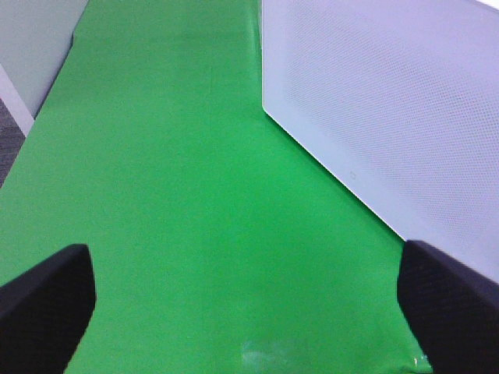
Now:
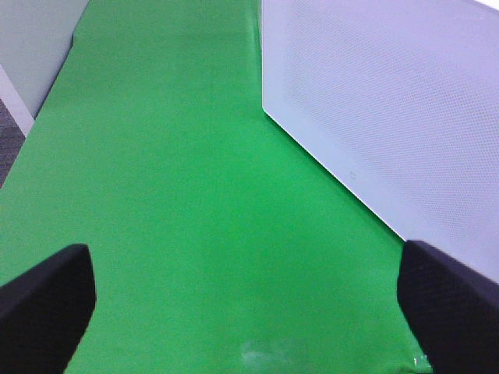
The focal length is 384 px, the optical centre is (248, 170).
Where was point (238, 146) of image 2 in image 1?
[238, 146]
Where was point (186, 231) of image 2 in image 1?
[186, 231]
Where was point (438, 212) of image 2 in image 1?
[439, 212]
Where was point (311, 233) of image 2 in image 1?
[311, 233]
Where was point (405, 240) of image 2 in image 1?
[405, 240]
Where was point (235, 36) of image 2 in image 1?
[235, 35]
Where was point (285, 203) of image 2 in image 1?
[285, 203]
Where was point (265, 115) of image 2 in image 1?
[265, 115]
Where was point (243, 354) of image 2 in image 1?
[243, 354]
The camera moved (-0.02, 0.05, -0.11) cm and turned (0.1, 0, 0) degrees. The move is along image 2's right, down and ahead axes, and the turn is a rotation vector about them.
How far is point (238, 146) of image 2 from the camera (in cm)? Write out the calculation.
Match in image 1: (238, 146)
Lens distortion: small
With the camera's turn undone = (238, 146) rotated by (-0.1, 0, 0) degrees = (238, 147)
Parallax in y = 147 - 146 = 1 px, too small to triangulate
Estimated depth ~ 52.3 cm
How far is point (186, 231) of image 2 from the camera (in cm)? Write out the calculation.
Match in image 1: (186, 231)
Lens distortion: small
With the camera's turn undone = (186, 231) rotated by (-0.1, 0, 0) degrees = (186, 232)
Parallax in y = 232 - 231 = 1 px, too small to triangulate
Estimated depth ~ 43.5 cm
